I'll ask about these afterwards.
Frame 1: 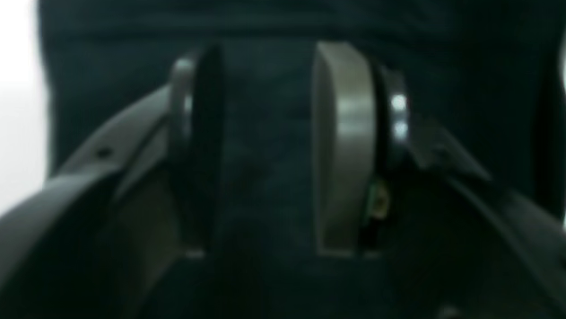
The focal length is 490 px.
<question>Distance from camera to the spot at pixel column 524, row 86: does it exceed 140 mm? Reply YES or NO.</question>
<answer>YES</answer>
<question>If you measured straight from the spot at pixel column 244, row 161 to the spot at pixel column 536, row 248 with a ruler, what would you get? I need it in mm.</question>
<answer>about 151 mm</answer>
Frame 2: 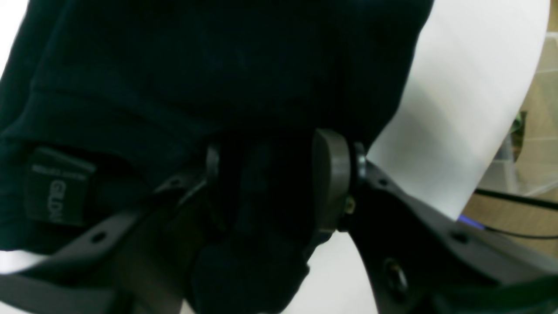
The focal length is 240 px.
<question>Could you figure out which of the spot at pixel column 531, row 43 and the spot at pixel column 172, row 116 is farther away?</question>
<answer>the spot at pixel column 531, row 43</answer>
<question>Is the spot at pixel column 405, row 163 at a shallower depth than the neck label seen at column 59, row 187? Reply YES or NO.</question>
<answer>NO</answer>
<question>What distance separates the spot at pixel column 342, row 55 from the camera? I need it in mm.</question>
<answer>about 129 mm</answer>
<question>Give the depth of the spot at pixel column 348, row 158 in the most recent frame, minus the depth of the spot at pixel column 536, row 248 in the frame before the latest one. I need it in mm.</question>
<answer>21 mm</answer>
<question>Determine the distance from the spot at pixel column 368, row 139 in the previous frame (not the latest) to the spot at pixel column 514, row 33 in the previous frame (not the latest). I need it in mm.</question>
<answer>about 147 mm</answer>
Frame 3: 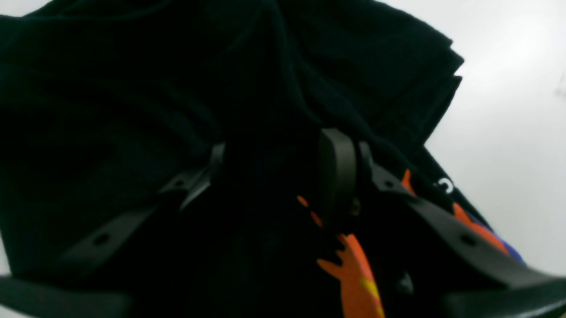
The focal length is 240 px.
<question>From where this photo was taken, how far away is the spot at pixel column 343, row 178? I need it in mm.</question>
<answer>about 84 mm</answer>
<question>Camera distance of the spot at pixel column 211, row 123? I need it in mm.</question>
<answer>about 118 mm</answer>
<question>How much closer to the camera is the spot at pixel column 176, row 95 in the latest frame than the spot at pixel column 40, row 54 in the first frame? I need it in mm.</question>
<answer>86 mm</answer>
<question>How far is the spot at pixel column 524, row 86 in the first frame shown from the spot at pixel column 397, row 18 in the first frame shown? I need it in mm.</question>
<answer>about 61 mm</answer>
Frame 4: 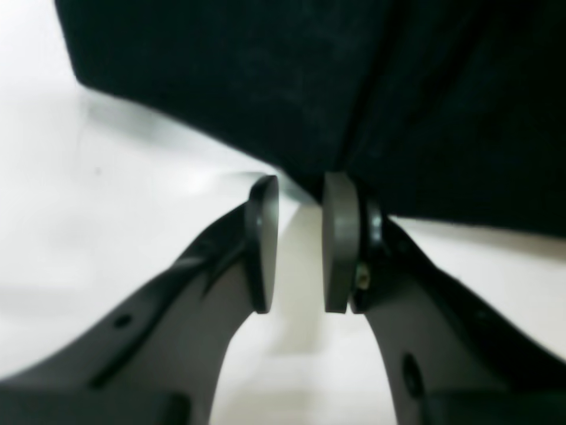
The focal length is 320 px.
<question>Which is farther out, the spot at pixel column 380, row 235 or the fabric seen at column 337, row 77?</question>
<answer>the fabric seen at column 337, row 77</answer>
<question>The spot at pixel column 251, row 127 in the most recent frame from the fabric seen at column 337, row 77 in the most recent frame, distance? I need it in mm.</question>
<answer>about 34 mm</answer>
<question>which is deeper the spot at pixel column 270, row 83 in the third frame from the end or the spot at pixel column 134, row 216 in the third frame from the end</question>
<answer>the spot at pixel column 270, row 83 in the third frame from the end</answer>
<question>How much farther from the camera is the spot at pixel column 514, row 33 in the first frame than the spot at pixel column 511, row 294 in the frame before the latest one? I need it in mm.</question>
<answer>159 mm</answer>
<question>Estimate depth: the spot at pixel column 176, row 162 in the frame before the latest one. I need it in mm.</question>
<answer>about 116 mm</answer>
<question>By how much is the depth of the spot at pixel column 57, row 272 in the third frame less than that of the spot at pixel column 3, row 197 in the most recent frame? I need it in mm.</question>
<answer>88 mm</answer>
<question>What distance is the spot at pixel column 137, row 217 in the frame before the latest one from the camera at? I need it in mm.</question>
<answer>about 65 mm</answer>
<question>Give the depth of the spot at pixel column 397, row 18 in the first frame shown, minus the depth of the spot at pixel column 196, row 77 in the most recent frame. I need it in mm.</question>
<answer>92 mm</answer>
